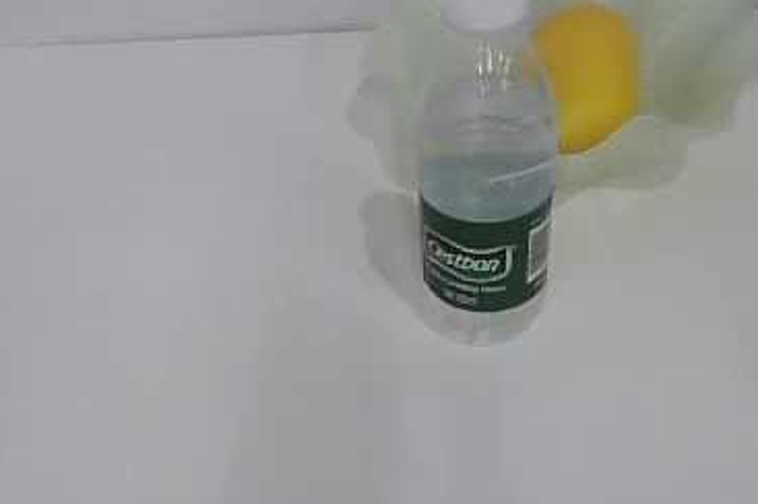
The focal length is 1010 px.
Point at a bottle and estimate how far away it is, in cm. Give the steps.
Position in the image: (488, 135)
Opposite edges: (420, 147), (556, 147)
Size in pixels = 556 - 420 = 136 px
Real size ≈ 5.5 cm
Depth = focal length × real size / size in pixels = 1010 × 5.5 / 136 = 40.8 cm
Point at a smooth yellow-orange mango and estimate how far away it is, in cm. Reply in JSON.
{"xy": [585, 42], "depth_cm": 53.5}
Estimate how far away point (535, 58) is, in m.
0.402
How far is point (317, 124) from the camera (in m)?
0.600
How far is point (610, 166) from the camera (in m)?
0.517
